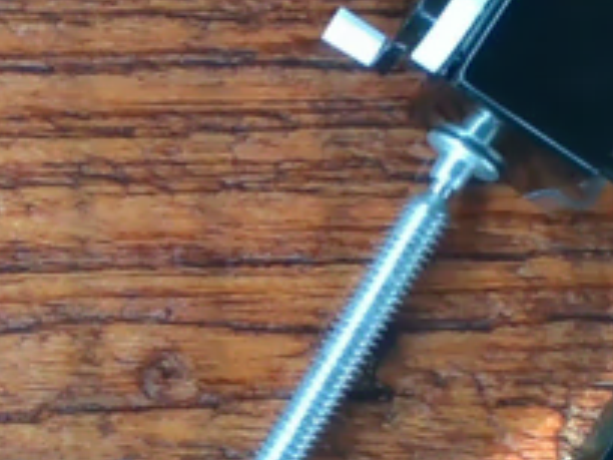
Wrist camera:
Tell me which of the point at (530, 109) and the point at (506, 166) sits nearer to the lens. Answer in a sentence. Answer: Weighing the point at (530, 109) against the point at (506, 166) for camera distance, the nearer is the point at (530, 109).
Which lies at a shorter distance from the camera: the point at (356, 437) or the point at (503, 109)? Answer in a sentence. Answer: The point at (356, 437) and the point at (503, 109) differ in depth, and the closer of them is the point at (503, 109).
